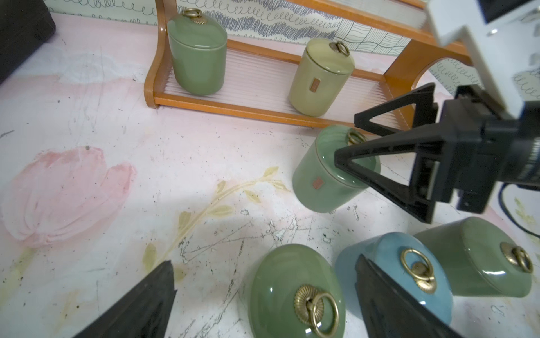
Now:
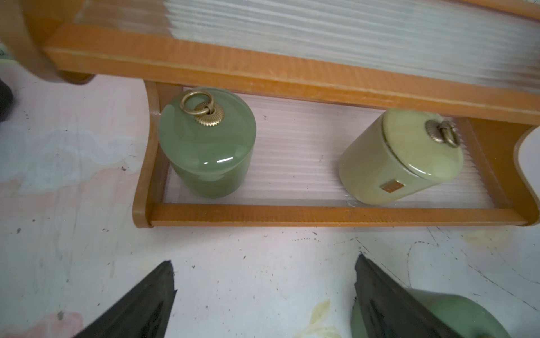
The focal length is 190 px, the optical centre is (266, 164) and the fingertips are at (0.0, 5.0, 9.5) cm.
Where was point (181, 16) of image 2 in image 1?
out of view
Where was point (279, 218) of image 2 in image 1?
[243, 110]
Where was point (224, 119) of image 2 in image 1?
[207, 23]
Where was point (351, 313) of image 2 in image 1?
[293, 175]
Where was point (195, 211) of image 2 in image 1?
[185, 98]
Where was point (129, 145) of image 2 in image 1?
[138, 68]
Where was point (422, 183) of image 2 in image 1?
[334, 81]
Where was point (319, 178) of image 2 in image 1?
[276, 101]
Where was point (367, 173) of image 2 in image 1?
[302, 84]
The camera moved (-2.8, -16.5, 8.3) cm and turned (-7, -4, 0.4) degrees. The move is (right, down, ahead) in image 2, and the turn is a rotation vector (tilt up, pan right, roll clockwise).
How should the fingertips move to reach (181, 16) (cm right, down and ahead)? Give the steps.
In image 1: out of view, so can't triangulate
Depth ~ 10.0 cm
Right of the camera ~ -4.5 cm
Down from the camera ~ -7.3 cm
From the fingertips = (right, down, depth) - fingertips = (-4.5, -7.3, 10.0) - (0.0, 5.0, 9.5) = (-4.5, -12.3, 0.5) cm
Would the fingertips close on that exact spot? no
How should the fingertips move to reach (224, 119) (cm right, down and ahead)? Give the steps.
In image 1: (207, 23)
Lens distortion: small, but non-square pixels can throw off triangulation
Depth ~ 14.3 cm
Right of the camera ~ -3.1 cm
Down from the camera ~ -3.1 cm
From the fingertips = (right, down, depth) - fingertips = (-3.1, -3.1, 14.3) - (0.0, 5.0, 9.5) = (-3.1, -8.1, 4.8) cm
Would the fingertips close on that exact spot? no
